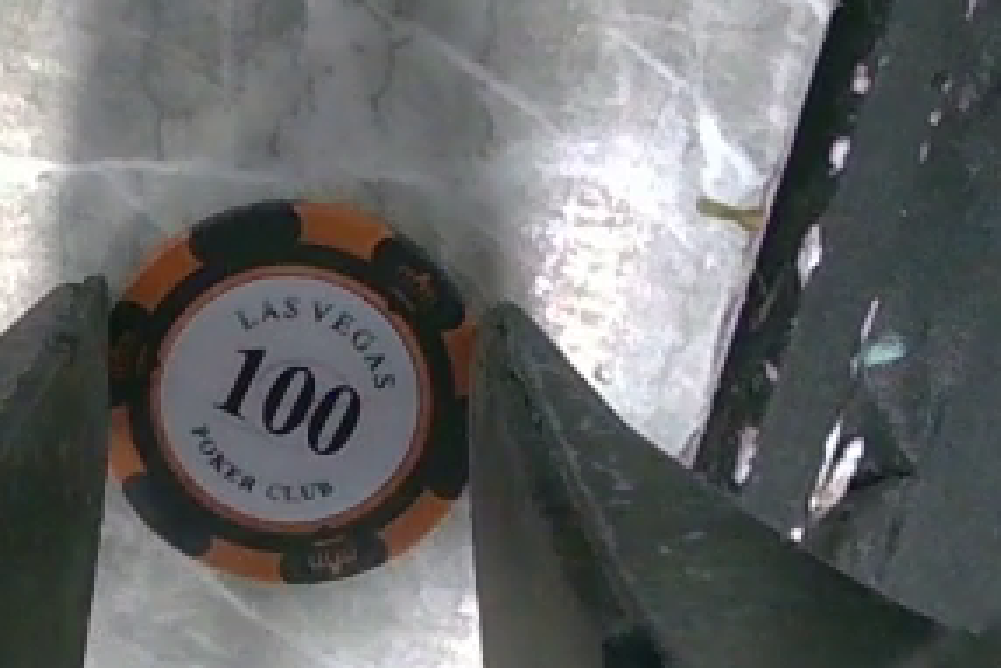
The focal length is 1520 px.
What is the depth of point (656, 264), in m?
0.155
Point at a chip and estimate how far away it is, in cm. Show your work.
Location: (285, 334)
Opposite edges: (292, 204), (292, 582)
Apparent span = 582 - 204 = 378 px
Actual span: about 3.9 cm
Distance = focal length * actual span / apparent span = 1520 * 3.9 / 378 = 15.7 cm
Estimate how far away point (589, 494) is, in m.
0.094
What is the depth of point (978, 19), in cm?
15.1
